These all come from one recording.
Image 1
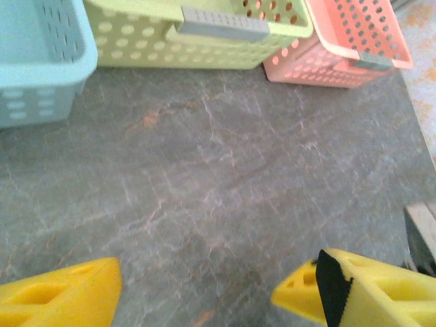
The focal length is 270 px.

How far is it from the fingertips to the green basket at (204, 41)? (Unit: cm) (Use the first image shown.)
about 18.2 cm

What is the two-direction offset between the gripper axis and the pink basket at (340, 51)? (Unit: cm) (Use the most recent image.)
12.1 cm to the right and 5.8 cm up

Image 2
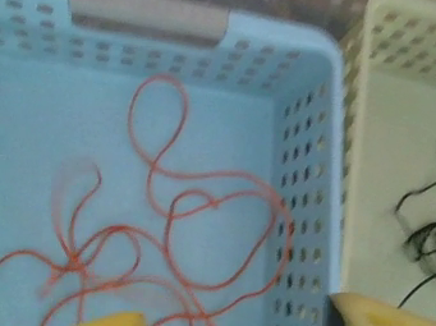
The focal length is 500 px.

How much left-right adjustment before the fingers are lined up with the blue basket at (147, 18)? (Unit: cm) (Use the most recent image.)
4.5 cm to the left

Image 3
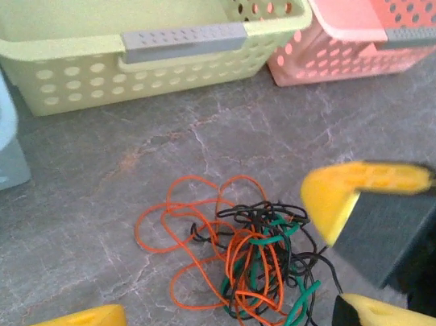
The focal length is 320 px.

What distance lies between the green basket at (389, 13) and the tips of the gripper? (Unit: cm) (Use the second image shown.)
about 24.8 cm

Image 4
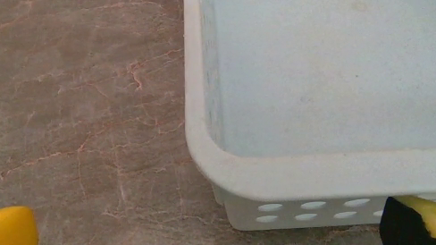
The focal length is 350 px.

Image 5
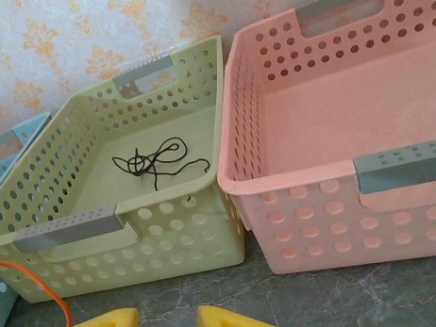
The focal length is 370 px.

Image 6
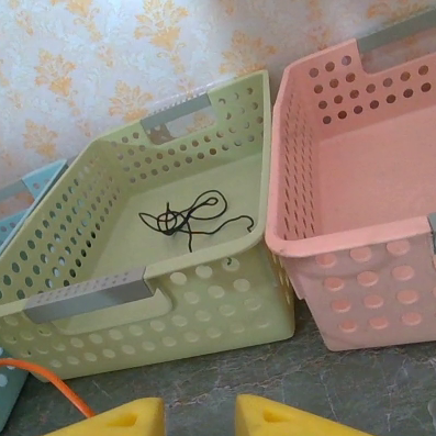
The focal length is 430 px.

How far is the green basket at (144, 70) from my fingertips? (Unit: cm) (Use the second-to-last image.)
about 40.8 cm

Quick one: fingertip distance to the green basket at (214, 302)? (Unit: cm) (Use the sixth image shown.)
about 14.2 cm

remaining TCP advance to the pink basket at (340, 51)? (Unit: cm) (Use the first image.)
about 22.0 cm

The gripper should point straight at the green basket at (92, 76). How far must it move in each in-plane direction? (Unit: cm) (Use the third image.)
8.7 cm to the left and 5.2 cm up

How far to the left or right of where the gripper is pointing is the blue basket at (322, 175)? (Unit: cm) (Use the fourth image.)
2.6 cm to the right

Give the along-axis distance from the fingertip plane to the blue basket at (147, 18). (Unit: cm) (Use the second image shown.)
about 18.5 cm

